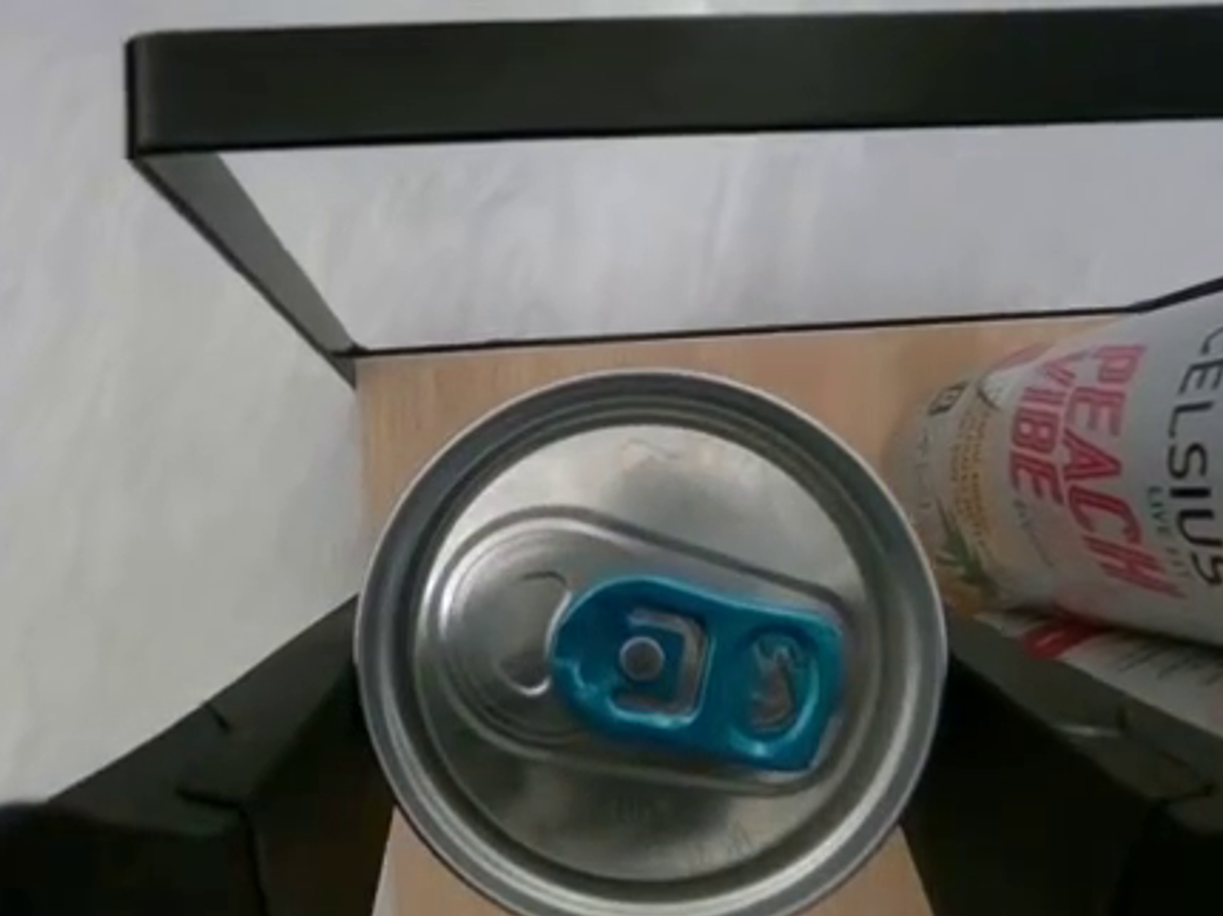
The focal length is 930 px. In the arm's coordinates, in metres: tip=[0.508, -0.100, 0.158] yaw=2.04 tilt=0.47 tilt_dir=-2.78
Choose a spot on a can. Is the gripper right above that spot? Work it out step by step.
Can: pixel (649, 618)
Going straight down, the gripper lands at: (629, 648)
Error right in the image ≈ -0.002 m
Error up in the image ≈ 0.004 m
Image right, in the arm's axes = (cos(yaw), sin(yaw)) = (cos(2.04), sin(2.04)) = (-0.452, 0.892)
Image up, in the arm's axes = (-sin(yaw), cos(yaw)) = (-0.892, -0.452)
Move = error right × image right + error up × image up = -0.002 × (-0.452, 0.892) + 0.004 × (-0.892, -0.452) = (-0.003, -0.004) m
New position = tip + move = (0.508, -0.100) + (-0.003, -0.004) = (0.505, -0.104) m
Distance to move = √((-0.003)² + (-0.004)²) = 0.005 m
Lined up (within 0.02 m)? 0.005 < 0.02, so yes
